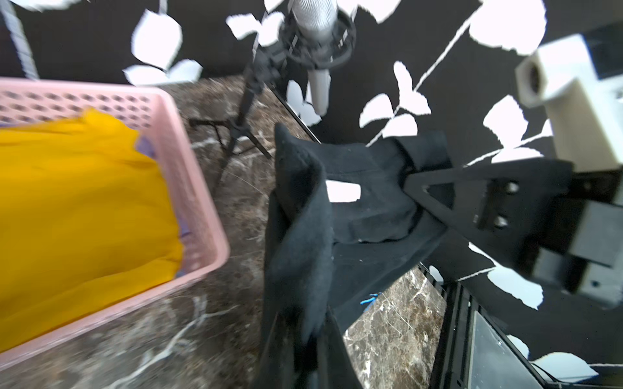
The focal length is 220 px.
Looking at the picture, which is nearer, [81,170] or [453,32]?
[81,170]

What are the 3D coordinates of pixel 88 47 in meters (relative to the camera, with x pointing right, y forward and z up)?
(-0.321, 0.320, 0.196)

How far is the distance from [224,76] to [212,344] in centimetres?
50.6

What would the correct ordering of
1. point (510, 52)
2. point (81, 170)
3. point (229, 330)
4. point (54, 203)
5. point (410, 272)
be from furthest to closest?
point (410, 272) → point (510, 52) → point (229, 330) → point (81, 170) → point (54, 203)

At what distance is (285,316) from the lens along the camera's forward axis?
3.04 inches

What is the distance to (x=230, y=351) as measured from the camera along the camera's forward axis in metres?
0.27

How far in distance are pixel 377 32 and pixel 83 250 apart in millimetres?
552

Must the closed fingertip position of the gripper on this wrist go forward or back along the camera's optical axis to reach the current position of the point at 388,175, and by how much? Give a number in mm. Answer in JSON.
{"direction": "forward", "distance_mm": 63}

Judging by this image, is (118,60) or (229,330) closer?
(229,330)

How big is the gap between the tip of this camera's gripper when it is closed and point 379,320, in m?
0.37

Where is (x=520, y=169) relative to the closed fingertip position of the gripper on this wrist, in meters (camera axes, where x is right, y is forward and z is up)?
(0.120, 0.026, 0.061)

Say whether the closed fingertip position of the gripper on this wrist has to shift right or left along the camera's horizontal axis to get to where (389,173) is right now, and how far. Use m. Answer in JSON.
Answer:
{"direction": "right", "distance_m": 0.060}

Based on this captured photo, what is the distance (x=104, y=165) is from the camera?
24.9cm

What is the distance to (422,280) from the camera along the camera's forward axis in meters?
0.50

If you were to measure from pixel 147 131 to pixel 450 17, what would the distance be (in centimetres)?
52.9

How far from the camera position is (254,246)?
0.35m

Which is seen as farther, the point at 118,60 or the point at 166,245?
the point at 118,60

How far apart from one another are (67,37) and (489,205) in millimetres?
512

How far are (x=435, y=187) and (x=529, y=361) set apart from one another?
2.327 feet

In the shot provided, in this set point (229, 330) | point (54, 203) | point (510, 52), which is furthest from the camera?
point (510, 52)

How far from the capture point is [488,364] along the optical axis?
18.19 inches

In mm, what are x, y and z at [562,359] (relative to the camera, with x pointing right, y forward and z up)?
(579, 491, -360)

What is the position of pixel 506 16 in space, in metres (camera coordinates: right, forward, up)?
(0.310, 0.337, 0.251)

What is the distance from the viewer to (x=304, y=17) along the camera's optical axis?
0.23 metres

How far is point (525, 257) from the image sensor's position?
116 millimetres

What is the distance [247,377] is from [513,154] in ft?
1.79

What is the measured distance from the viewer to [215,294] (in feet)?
0.97
